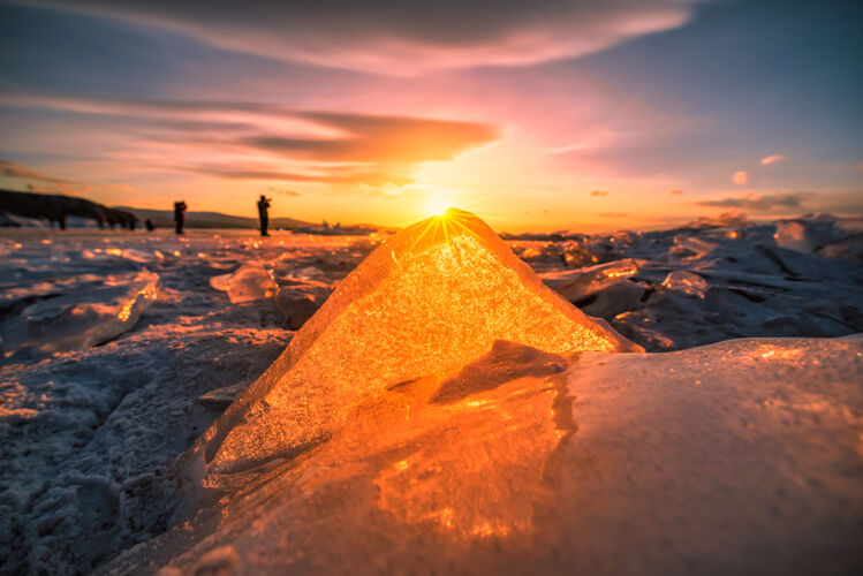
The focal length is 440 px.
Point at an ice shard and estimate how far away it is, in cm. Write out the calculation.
Location: (393, 340)
Endpoints: (175, 468), (531, 271)
Size in pixels = sqrt((531 - 175)**2 + (468 - 271)**2) = 407 px
True size ~ 58.0 cm
Depth = focal length * true size / size in pixels = 440 * 58.0 / 407 = 62.7 cm
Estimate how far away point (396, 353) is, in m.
0.626
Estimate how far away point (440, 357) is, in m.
0.639
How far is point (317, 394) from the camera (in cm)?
60.0
